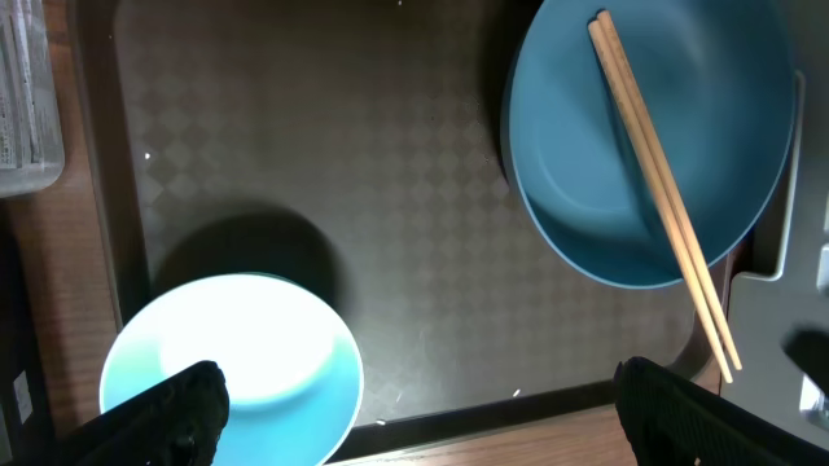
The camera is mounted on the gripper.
How deep is the light-blue cup @ x=242, y=321 relative to the fingertips, in the gripper's pointing direction?
a. 12.3 cm
b. 19.5 cm
-> a
how much left or right till im lined up with the light-blue cup @ x=242, y=321
a. right 10.0 cm
b. left 10.0 cm
-> b
